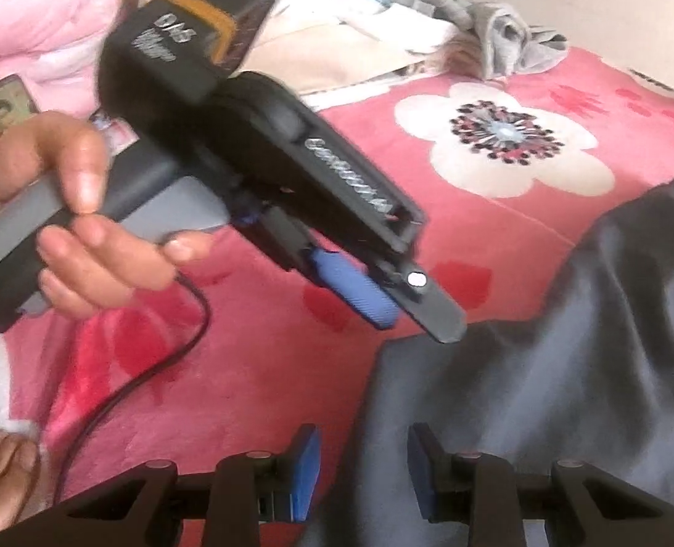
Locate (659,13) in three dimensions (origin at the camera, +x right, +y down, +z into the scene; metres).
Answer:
(1.035, -0.913, 1.070)

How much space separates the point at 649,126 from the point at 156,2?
0.626 metres

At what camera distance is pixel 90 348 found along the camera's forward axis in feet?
0.851

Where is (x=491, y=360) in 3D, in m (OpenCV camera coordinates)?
(0.075, 0.042, 0.214)

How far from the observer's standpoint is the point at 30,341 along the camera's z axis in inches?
10.45

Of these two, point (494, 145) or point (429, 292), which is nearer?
point (429, 292)

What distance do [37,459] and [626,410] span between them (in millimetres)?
329

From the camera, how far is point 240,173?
7.03 inches

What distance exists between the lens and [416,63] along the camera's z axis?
1.684 feet

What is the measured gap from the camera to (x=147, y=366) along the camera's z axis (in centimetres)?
25.1

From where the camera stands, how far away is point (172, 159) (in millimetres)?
179

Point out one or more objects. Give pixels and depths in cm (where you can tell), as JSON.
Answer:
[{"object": "cable", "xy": [132, 381]}, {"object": "garment", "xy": [647, 365], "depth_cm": 21.2}]

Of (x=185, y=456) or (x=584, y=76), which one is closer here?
(x=185, y=456)

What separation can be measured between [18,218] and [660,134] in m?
0.683

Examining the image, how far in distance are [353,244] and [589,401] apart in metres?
0.146

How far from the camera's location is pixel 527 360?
0.698 ft

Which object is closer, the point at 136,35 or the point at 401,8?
the point at 136,35

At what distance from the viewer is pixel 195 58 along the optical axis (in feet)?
0.502
